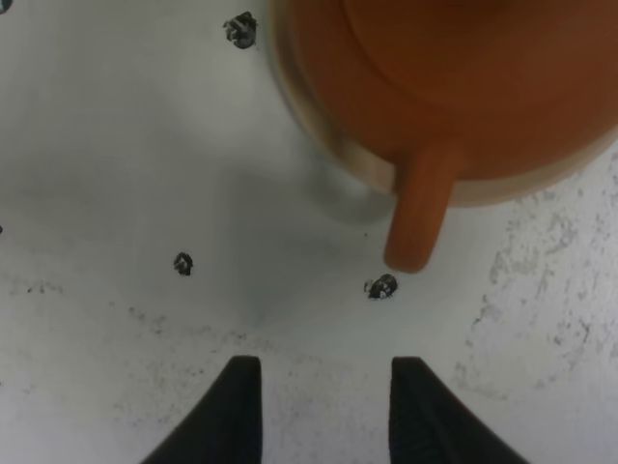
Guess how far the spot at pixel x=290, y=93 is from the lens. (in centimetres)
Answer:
Estimated at 18 cm.
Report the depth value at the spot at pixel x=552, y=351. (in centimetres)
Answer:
Looks like 18 cm.
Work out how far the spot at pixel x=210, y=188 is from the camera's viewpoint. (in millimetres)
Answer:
About 189 mm from the camera.
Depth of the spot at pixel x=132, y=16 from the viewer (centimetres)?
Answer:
That's 18 cm.
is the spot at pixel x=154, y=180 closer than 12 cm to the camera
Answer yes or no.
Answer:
No.
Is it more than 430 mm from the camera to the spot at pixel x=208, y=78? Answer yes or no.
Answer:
No.
